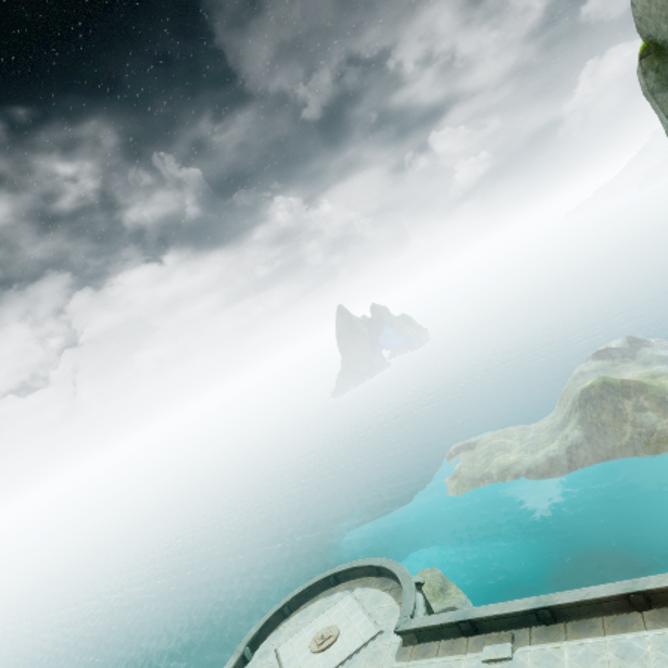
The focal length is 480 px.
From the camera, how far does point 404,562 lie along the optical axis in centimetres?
5285

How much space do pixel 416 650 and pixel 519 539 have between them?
3160 cm

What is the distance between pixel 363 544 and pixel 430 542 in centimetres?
1339

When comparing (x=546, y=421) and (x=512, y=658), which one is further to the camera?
(x=546, y=421)

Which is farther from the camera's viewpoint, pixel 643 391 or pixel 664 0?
pixel 643 391

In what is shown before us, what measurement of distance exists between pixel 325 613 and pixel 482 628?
1171 centimetres

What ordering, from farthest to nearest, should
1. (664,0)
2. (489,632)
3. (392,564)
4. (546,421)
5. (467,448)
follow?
(467,448) → (546,421) → (392,564) → (489,632) → (664,0)

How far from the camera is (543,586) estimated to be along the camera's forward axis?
43.9m

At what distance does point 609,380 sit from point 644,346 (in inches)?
730

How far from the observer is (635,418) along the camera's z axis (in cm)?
4960

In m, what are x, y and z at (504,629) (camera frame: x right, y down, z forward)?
(7.66, 13.30, 21.36)

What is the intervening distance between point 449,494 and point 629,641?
1788 inches

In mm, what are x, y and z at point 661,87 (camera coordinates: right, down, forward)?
(8007, -6020, 11793)

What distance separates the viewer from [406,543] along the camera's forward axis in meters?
61.2

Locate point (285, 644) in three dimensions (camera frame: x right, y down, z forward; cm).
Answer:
(-296, 1909, 2906)

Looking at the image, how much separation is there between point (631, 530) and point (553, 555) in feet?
24.3

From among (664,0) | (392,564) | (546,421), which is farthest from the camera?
(546,421)

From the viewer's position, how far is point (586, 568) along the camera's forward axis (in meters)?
44.5

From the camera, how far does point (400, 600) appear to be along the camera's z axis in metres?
27.5

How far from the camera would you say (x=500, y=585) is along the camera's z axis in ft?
152

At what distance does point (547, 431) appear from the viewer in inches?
2460

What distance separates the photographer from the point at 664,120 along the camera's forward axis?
42.4 feet

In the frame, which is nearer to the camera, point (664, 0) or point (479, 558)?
point (664, 0)
